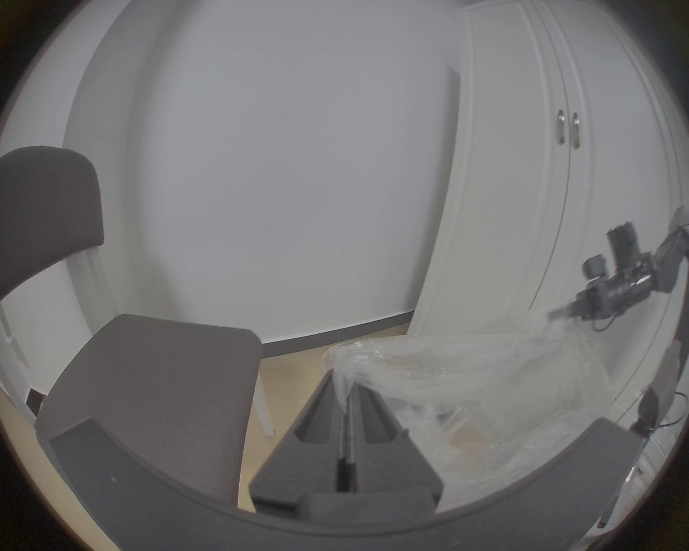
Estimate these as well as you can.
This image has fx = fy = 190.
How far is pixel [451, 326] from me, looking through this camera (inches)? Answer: 24 in
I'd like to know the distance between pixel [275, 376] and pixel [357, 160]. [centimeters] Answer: 90 cm
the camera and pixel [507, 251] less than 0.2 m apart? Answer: no
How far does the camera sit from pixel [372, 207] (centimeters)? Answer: 72 cm
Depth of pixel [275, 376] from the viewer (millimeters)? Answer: 683 mm
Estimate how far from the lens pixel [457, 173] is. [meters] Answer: 0.54 m
